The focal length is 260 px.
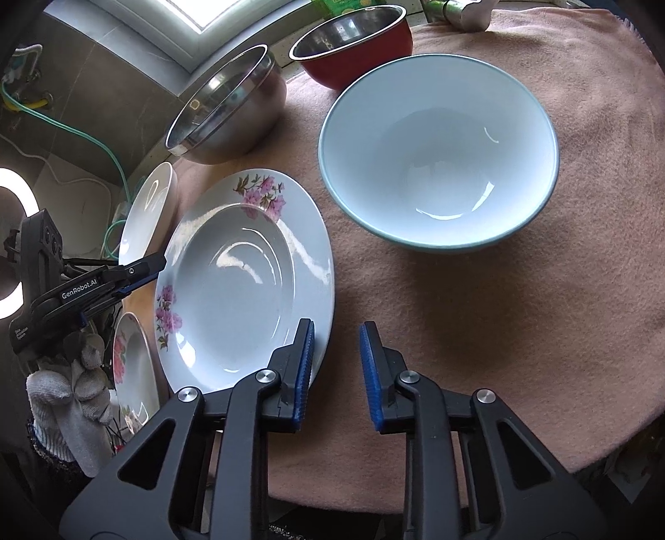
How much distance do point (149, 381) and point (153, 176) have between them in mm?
316

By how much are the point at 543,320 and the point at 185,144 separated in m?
0.285

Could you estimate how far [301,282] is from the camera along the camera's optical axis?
5.38 inches

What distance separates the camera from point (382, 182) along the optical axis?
0.412 feet

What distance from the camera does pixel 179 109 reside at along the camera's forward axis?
355 mm

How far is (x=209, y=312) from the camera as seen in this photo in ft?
0.635

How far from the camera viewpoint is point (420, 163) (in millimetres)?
124

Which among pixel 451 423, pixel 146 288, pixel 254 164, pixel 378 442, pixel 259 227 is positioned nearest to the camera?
pixel 451 423

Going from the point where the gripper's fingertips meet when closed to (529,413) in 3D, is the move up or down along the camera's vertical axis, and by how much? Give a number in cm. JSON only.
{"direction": "down", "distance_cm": 3.7}

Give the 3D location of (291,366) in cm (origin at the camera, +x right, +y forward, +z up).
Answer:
(-1.5, 8.3, -3.5)

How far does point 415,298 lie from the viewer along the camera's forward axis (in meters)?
0.128

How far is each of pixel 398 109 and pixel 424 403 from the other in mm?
136

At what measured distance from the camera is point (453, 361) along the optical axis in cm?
11.1

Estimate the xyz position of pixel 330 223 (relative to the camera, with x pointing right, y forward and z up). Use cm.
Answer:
(-0.3, 17.1, 2.8)

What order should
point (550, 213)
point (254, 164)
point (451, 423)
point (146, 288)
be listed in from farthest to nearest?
point (146, 288)
point (254, 164)
point (550, 213)
point (451, 423)

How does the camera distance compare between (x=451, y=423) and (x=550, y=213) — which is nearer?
(x=451, y=423)

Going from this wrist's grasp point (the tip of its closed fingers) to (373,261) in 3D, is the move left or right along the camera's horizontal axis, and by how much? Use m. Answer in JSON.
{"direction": "right", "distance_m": 0.021}

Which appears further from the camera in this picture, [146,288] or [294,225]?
[146,288]

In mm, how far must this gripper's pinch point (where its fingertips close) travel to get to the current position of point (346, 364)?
24

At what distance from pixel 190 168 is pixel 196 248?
8.08 inches

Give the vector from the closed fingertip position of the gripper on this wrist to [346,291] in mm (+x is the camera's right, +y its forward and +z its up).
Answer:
(6, 22, 21)

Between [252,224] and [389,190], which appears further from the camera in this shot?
[252,224]

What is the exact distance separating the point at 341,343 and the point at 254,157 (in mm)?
208

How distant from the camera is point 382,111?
0.393 ft

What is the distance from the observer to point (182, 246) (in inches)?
8.44

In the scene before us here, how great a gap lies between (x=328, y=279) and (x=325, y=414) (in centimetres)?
8.4

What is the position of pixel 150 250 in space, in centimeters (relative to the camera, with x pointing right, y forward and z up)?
(-22.4, 25.5, 1.8)
